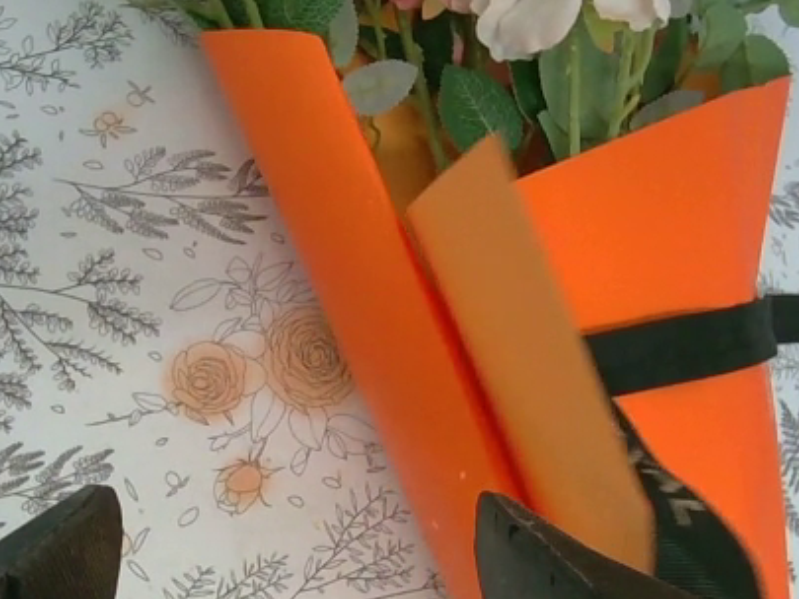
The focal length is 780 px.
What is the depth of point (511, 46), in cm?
26.7
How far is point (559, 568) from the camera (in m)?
0.100
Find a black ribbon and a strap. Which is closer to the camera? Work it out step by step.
Black ribbon: pixel (701, 558), depth: about 18.1 cm
Strap: pixel (683, 347), depth: about 27.9 cm
Depths: 18.1 < 27.9
Closer to the camera: black ribbon
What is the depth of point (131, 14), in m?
0.282
